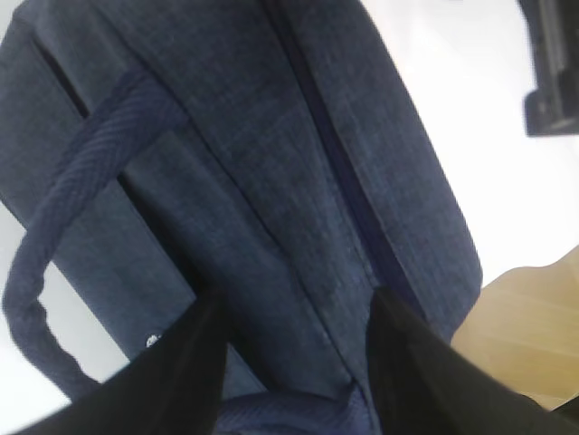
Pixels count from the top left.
1. Tell me the distance between the camera and the point at <532, 199>. [centimetres]
43.4 cm.
2. From the viewpoint of this shot, is the point at <371, 359> under 20 cm away? Return a boolean.
True
3. The point at <411, 45> from the point at <441, 121>, distance (centimetres)?
7.1 cm.
4. Which object lies further away from the lens, the point at <551, 186> or the point at <387, 396>?
The point at <551, 186>.
